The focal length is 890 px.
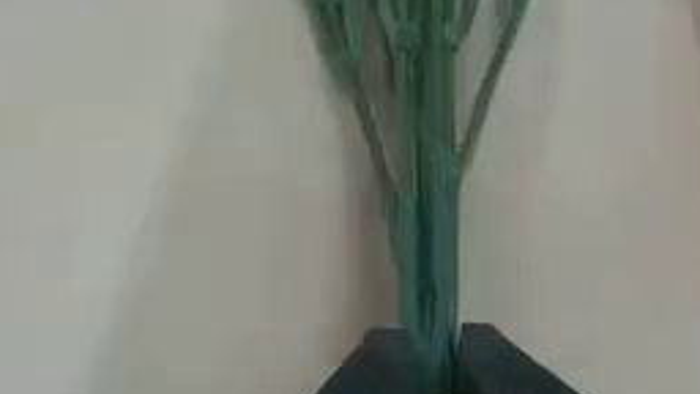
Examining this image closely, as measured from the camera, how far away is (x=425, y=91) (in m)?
0.147

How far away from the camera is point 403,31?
0.502 ft

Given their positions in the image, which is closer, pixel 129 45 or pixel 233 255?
pixel 233 255

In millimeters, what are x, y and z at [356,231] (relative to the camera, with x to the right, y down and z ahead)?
(1, 5, 131)

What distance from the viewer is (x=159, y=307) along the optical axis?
0.394ft

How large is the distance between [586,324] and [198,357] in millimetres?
54

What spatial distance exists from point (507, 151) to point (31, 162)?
0.241 ft

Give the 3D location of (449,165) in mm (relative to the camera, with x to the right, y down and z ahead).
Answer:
(15, -5, 138)

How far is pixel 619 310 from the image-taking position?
0.418 ft

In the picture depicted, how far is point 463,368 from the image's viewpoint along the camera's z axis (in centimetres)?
9.2

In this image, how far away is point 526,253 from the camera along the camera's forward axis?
131mm

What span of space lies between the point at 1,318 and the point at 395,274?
5.4 centimetres

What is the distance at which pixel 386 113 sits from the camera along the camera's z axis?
0.474 feet

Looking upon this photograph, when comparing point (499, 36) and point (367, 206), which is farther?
point (499, 36)

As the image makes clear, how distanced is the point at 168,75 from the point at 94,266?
1.47 inches

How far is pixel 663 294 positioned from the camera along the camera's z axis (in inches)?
5.10

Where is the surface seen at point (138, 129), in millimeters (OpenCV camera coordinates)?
(-33, -10, 137)

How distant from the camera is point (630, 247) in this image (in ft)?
0.439

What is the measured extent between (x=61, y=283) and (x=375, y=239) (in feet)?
0.147

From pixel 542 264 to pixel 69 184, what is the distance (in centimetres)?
7.1
